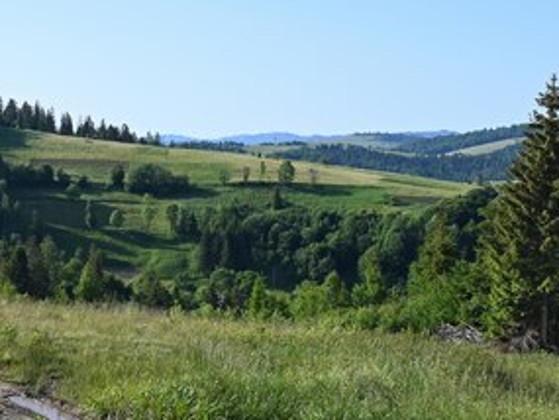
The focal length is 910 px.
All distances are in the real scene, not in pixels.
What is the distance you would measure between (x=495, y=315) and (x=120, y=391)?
22.9 m

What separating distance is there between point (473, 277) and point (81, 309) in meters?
17.6

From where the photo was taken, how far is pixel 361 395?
12777 mm

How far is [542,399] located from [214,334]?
8.27 m

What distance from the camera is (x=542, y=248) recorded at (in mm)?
31922

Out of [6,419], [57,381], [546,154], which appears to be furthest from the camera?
[546,154]

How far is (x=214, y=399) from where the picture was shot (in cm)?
1244

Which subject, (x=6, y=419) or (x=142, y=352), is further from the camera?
(x=142, y=352)

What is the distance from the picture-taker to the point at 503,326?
3381 cm

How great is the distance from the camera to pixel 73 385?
1443 centimetres

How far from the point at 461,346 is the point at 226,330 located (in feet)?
18.2

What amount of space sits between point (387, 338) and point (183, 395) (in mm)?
8330

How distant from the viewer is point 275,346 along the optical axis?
60.1 ft

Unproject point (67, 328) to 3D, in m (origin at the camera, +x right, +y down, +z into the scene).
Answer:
(-4.80, 2.69, 20.44)

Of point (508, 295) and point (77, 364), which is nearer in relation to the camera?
point (77, 364)

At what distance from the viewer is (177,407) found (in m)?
12.2

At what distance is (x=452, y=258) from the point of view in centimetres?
5230

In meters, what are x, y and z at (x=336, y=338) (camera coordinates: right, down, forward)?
(1.21, 2.76, 19.59)

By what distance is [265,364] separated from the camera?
49.7 ft

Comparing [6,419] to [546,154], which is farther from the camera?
[546,154]

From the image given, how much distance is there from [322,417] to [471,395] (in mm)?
3326

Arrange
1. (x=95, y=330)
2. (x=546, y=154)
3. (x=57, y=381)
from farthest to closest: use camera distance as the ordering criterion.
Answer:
1. (x=546, y=154)
2. (x=95, y=330)
3. (x=57, y=381)

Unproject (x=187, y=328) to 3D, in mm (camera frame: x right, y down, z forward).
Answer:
(-2206, 2841, 21657)
